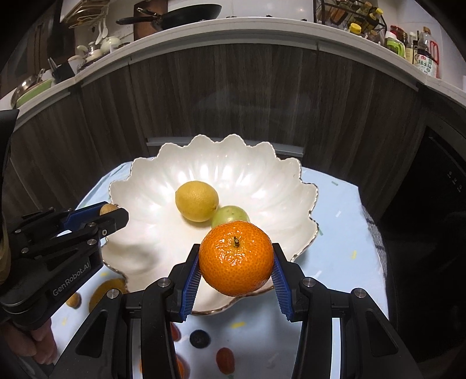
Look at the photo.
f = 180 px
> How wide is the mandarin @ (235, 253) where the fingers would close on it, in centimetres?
4.2 centimeters
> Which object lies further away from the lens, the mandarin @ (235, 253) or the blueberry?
The blueberry
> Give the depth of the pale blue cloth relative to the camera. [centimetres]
20.4 centimeters
